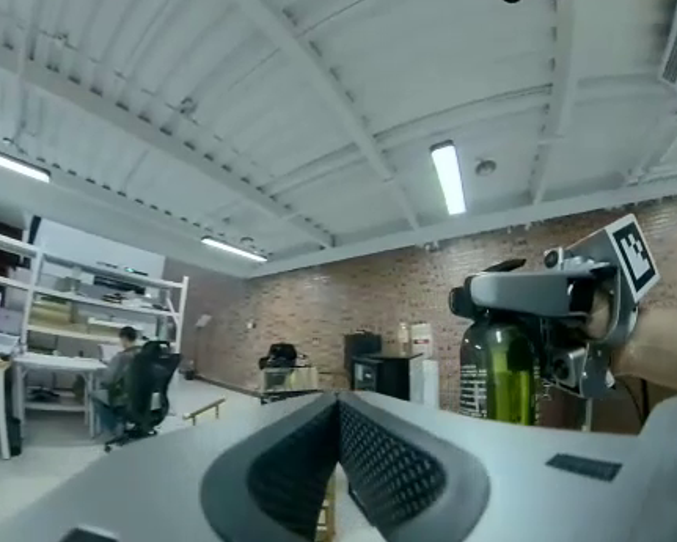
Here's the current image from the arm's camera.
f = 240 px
What's the camera depth reading for the spot at pixel column 506, row 76? roughly 5.1 feet
I'm trying to figure out how much farther back the spot at pixel column 274, row 175 is than the spot at pixel column 483, row 74. Any idea? roughly 5.2 feet
Taking depth into account, what's the distance between the spot at pixel column 344, row 150 and the spot at pixel column 483, row 74? roughly 5.7 feet
Say the depth of the spot at pixel column 253, row 126. roughly 7.6 feet
Seen from the camera, which is farther off, the spot at pixel column 517, row 212 or the spot at pixel column 346, row 318? the spot at pixel column 346, row 318
